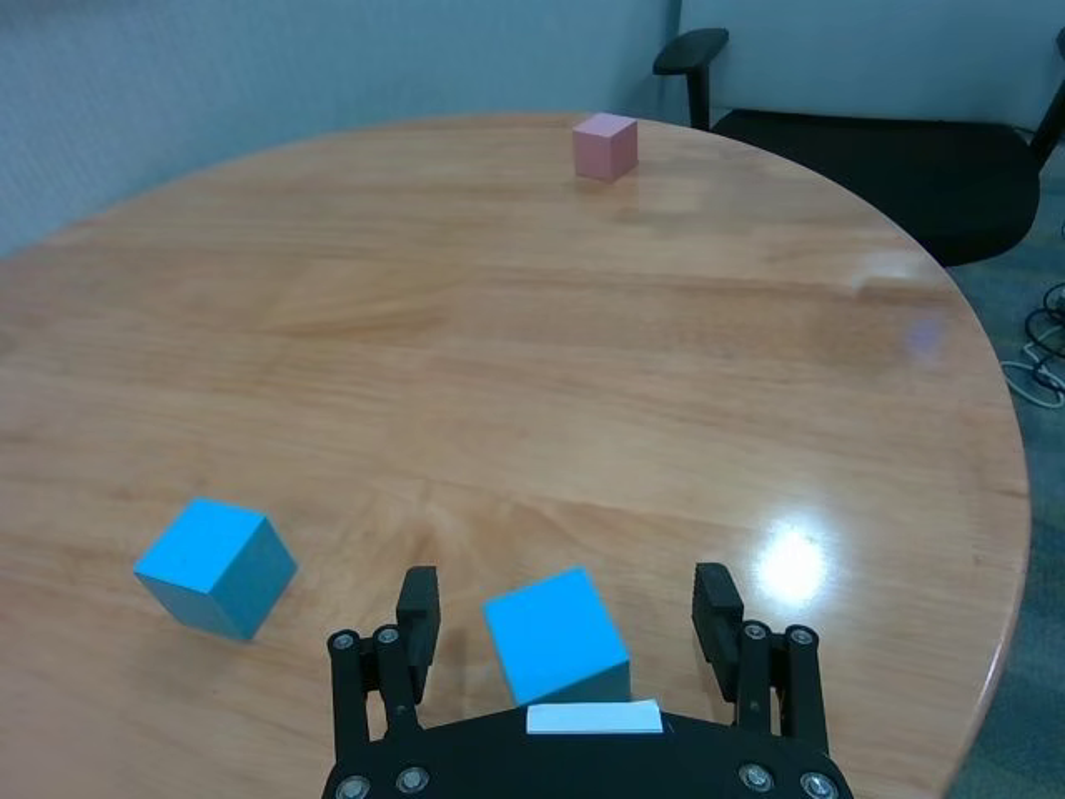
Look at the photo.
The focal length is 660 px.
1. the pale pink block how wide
~42 millimeters
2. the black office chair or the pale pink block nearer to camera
the pale pink block
